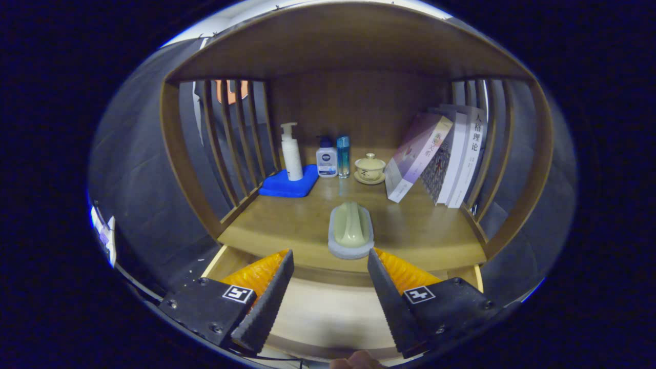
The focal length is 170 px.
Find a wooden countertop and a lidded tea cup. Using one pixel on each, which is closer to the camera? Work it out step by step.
Wooden countertop: pixel (287, 225), depth ≈ 30.9 cm
Lidded tea cup: pixel (370, 167), depth ≈ 40.5 cm
Compare the depths: 30.9 < 40.5
Answer: wooden countertop
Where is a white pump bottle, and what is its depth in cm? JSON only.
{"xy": [291, 153], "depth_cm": 42.7}
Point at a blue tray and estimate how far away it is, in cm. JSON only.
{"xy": [287, 185], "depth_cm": 41.2}
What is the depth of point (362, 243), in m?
0.222
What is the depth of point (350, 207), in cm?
26.6
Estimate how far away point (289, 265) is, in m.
0.124
